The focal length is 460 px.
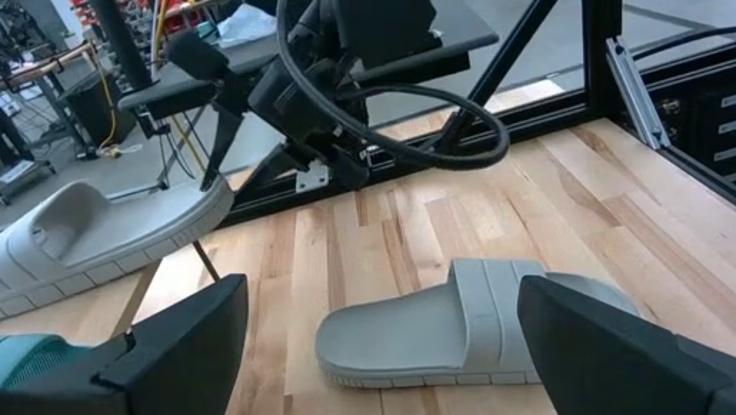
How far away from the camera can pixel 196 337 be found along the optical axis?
7.5 cm

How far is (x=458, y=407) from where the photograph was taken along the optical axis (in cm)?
36.1

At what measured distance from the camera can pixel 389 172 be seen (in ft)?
2.19

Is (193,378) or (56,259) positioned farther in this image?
(56,259)

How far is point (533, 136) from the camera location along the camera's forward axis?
65.9 centimetres

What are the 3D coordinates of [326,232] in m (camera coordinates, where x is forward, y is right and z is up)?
(0.601, -0.055, -0.033)

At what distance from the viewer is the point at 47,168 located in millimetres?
3610

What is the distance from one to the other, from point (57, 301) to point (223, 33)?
90.7 centimetres

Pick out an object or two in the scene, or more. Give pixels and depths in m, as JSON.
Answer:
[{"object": "slide", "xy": [75, 243], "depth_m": 0.354}]

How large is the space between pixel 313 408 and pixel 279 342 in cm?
9.2

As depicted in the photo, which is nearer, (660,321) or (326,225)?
(660,321)

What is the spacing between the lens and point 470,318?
1.138 ft

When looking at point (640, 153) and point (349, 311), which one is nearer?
point (349, 311)

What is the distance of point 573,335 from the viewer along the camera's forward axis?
3.43 inches

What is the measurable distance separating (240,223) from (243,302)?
0.60 metres

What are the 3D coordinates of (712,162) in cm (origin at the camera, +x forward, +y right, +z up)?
(69.6, 50.0, 6.5)

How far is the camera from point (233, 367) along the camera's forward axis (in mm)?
94

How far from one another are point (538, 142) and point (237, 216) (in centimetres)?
44.0
